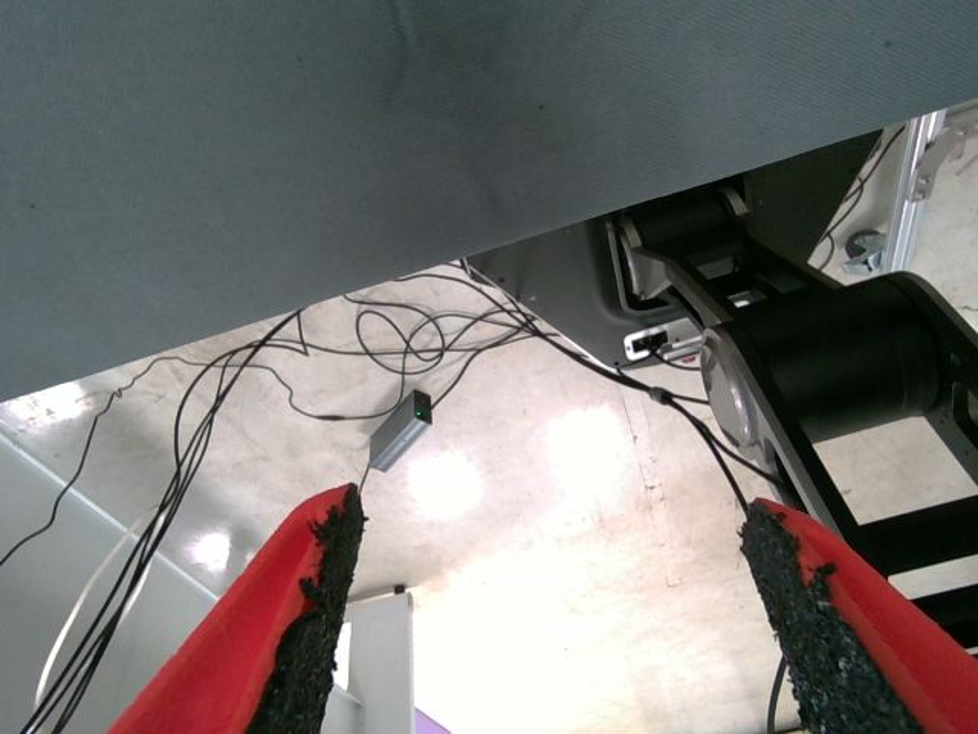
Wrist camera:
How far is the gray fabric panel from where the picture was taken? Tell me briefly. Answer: Maybe 7.1 inches.
